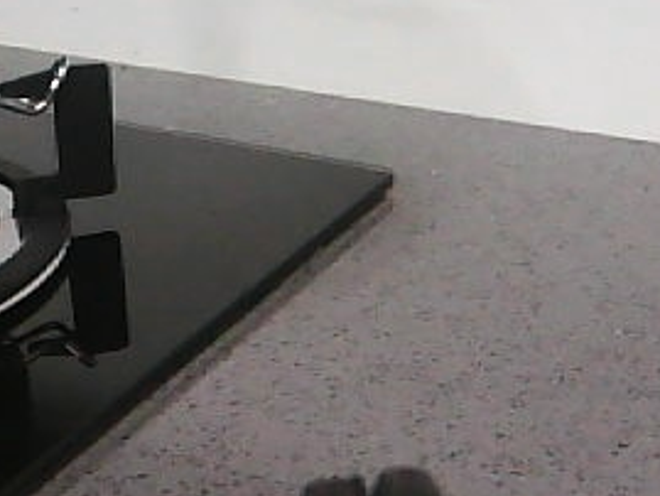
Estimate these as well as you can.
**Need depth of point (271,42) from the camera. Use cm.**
It's about 61.3 centimetres away.

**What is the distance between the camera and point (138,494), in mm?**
309 millimetres from the camera.

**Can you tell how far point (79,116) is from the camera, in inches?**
Close to 17.1 inches.

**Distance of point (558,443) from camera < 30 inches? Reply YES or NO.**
YES.

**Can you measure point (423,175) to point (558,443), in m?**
Just about 0.200 metres.

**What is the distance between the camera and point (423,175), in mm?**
Estimated at 508 millimetres.

